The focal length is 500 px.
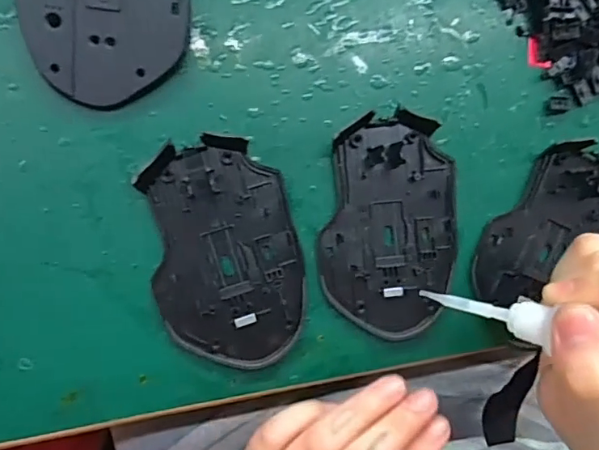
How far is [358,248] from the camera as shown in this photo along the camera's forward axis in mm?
262

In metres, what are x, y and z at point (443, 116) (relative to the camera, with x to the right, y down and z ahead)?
(0.078, -0.059, 0.269)

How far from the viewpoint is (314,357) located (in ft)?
0.871

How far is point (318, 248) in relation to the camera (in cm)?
26.0

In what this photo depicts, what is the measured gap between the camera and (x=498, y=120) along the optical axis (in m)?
0.274

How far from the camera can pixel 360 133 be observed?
0.261 metres

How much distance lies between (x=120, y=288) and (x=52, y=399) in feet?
0.205

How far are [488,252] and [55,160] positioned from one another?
9.02 inches

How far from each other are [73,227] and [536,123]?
0.825 ft

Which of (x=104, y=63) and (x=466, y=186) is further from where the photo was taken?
(x=466, y=186)

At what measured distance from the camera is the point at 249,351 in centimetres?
25.5

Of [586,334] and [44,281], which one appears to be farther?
[44,281]

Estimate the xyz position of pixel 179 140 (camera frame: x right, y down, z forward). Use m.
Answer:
(-0.059, -0.042, 0.245)

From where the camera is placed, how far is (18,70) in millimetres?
237

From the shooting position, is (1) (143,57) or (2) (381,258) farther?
(2) (381,258)

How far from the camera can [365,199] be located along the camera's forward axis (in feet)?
0.863

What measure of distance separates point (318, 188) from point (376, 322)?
0.254 ft

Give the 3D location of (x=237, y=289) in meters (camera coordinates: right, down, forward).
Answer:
(-0.032, 0.033, 0.253)

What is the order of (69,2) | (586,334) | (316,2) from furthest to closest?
(316,2)
(69,2)
(586,334)

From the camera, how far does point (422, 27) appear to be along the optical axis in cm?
26.5

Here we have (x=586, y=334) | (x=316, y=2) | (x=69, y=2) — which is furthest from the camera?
(x=316, y=2)
